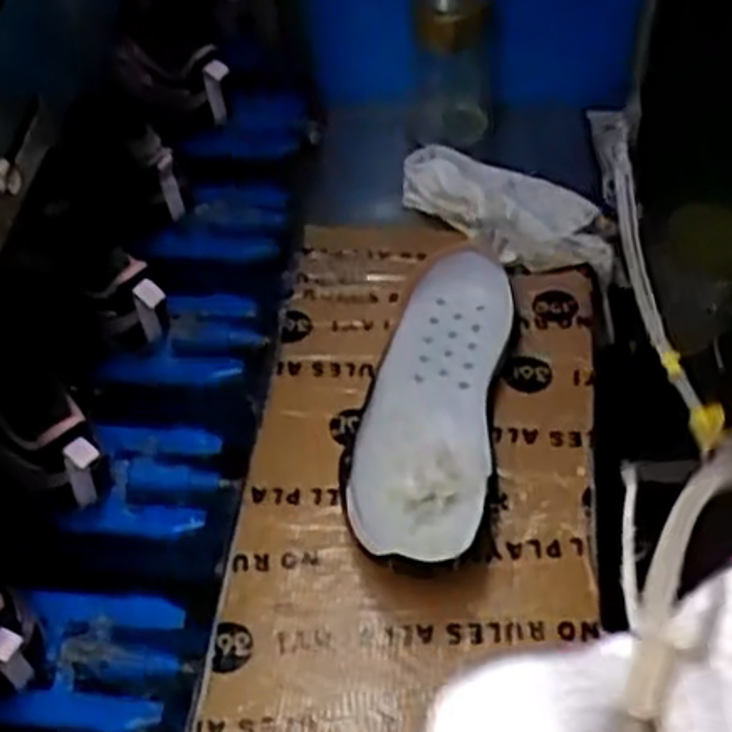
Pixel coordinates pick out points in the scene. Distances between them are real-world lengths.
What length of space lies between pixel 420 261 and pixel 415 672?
31.1cm

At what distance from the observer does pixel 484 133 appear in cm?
84.9

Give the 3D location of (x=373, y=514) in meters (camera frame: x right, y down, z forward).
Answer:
(0.004, 0.091, 0.655)

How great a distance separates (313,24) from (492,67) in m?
0.16

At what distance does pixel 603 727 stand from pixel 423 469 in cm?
45.0

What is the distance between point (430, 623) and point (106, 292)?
0.32 metres

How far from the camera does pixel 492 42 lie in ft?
2.86

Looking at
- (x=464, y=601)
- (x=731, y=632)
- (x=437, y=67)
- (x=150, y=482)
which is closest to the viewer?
(x=731, y=632)

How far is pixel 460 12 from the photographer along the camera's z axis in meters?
0.77

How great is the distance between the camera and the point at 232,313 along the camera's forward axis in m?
0.83

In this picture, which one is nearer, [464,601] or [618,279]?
[464,601]

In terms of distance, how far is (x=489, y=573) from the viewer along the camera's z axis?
673 millimetres

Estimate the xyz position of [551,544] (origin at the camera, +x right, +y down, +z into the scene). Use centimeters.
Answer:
(11.6, 11.2, 67.8)

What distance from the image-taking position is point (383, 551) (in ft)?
2.07

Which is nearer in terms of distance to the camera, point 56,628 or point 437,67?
point 56,628

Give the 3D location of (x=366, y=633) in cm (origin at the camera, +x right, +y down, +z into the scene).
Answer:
(0.0, 16.2, 64.7)

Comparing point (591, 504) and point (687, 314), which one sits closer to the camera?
point (591, 504)

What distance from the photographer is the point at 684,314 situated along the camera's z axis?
893mm

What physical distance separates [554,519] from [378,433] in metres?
0.12

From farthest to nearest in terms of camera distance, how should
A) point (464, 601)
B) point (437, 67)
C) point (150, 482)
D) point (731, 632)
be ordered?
1. point (437, 67)
2. point (150, 482)
3. point (464, 601)
4. point (731, 632)

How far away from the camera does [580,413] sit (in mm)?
733

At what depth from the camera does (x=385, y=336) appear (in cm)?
77.3

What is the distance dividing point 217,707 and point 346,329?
0.28 m
